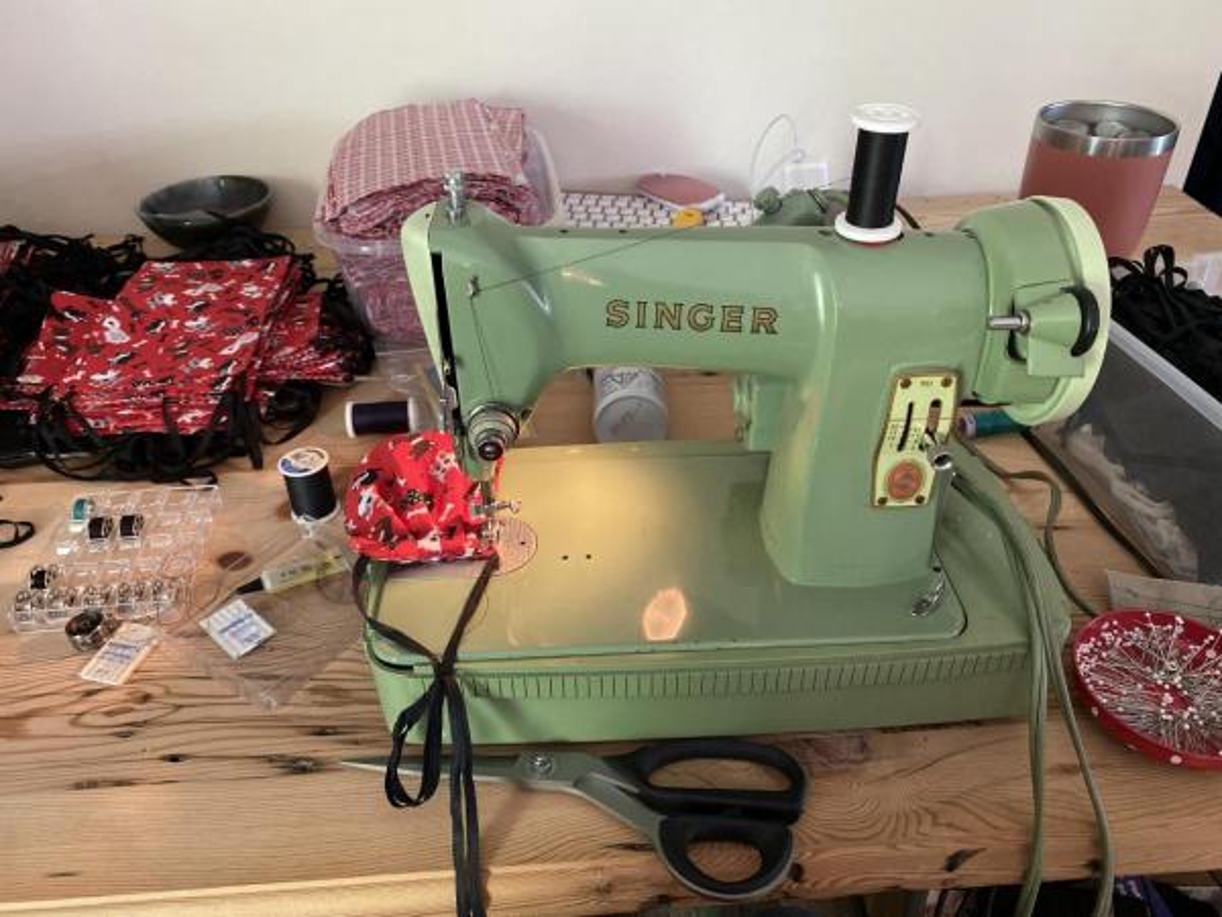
**Quick one: depth of the red patterned cloth on table at (x=180, y=343)? I need it in millimeters.**
868

**I'm wondering how far the folded striped cloth at (x=422, y=164) is from the plastic storage box at (x=387, y=257). I need it in millimeters.**
71

**For the log: distance between the black-handled scissors at (x=671, y=801) and the red patterned cloth on table at (x=180, y=343)? I need it in millimeters.**
479

**Depth estimate for the spot at pixel (x=601, y=149), please. I need it in millimeters.**
1092

**From where this photo was taken, how far away is the plastic storage box at (x=387, y=257)? I need it in millimeters.**
902

**Estimate the distance between the camera and the black-handled scissors at (x=671, y=801). I need it in millimeters.**
620

